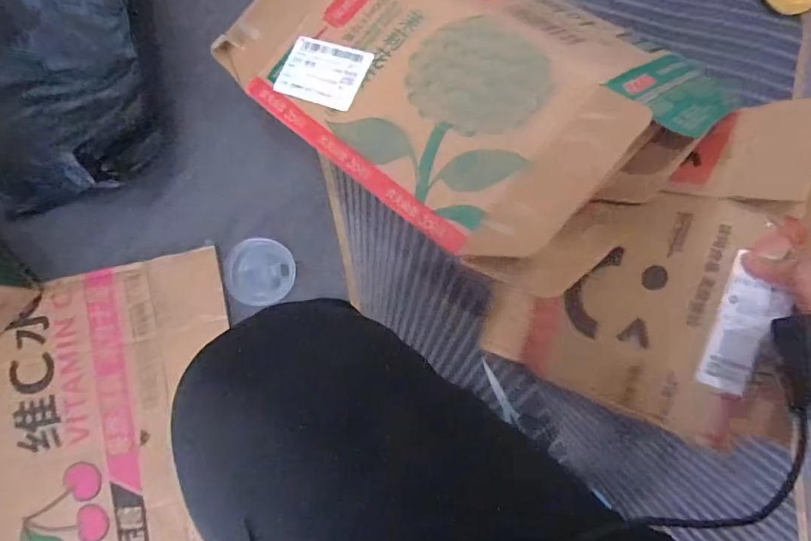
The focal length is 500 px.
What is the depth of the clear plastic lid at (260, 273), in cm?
65.8
